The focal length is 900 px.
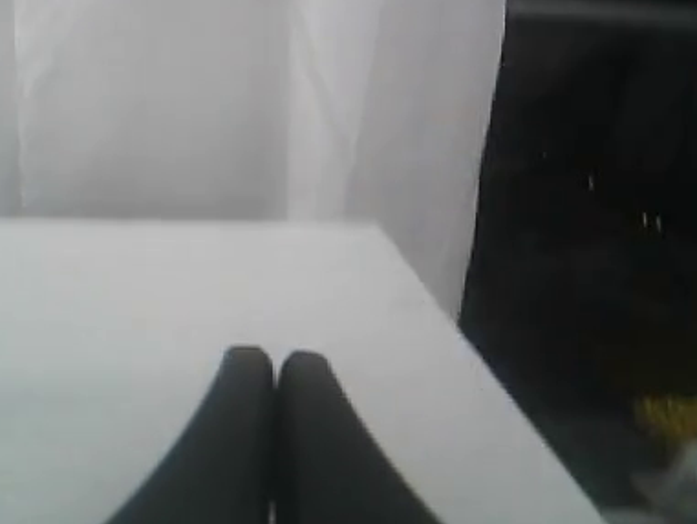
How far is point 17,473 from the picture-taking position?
44.4 cm

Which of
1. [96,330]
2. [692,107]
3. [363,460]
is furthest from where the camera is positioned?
[692,107]

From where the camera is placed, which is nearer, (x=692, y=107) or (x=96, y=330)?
(x=96, y=330)

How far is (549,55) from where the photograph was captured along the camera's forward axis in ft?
6.221

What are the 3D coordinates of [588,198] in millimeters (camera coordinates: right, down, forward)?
(538, -145, 2088)

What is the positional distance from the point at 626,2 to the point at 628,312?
95.3 cm

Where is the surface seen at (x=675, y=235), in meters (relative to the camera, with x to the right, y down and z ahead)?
(0.753, -0.066, 2.171)

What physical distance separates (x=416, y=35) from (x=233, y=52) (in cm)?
17.8

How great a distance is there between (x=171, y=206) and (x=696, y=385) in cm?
141.8

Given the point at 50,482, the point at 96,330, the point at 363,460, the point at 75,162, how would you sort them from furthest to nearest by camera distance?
1. the point at 75,162
2. the point at 96,330
3. the point at 50,482
4. the point at 363,460

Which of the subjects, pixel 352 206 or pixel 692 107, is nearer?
pixel 352 206

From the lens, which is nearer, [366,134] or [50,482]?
[50,482]

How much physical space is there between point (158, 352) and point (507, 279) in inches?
63.29

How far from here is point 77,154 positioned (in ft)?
2.634

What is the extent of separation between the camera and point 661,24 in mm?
1410

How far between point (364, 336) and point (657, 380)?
1476mm

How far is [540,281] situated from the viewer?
6.949 feet

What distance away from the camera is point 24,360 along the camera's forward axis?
0.537m

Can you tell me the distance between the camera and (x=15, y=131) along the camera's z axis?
77.9cm

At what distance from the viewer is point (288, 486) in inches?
3.60

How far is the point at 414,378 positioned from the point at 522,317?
1534 millimetres

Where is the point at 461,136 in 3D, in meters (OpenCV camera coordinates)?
(0.115, -0.127, 0.920)

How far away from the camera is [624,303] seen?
2.180 metres
